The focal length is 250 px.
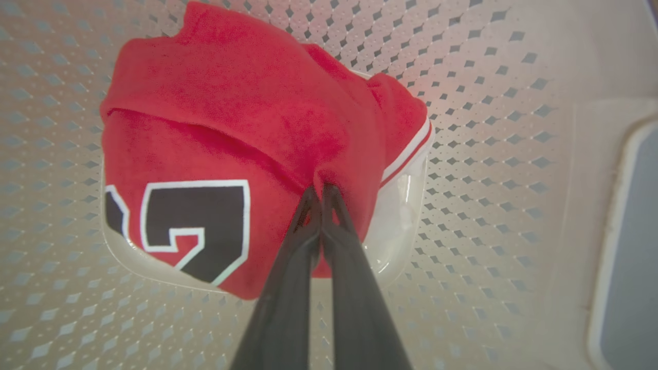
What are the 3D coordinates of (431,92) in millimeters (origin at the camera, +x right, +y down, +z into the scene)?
(78, -64, 189)

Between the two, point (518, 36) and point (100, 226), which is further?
point (100, 226)

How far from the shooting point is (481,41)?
13.5 cm

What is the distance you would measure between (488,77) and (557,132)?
0.164ft

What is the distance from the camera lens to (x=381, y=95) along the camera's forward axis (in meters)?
0.175

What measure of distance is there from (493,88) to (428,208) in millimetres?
102

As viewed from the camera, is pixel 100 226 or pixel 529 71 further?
pixel 100 226

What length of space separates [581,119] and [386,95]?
0.104 meters

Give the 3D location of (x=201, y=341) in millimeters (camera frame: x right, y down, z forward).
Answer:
(-80, 104, 158)

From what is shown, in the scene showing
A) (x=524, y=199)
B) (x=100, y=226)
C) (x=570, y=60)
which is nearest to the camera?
(x=570, y=60)

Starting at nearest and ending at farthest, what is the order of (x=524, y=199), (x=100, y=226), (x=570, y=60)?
(x=570, y=60) → (x=524, y=199) → (x=100, y=226)

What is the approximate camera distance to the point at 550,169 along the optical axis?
4.89 inches

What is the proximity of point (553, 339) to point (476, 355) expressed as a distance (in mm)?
42

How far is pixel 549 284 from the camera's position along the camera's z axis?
0.384 feet

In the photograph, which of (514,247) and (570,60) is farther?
(514,247)

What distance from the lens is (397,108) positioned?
185 millimetres

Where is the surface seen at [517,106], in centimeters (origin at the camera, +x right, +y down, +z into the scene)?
(10.7, -4.0, 13.9)

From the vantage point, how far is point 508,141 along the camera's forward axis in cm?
14.7

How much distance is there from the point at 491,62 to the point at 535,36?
1.05 inches

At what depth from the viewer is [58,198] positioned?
14.8cm

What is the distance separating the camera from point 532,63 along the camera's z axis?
12.4 centimetres

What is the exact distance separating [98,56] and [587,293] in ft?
0.940

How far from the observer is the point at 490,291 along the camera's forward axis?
0.146 m
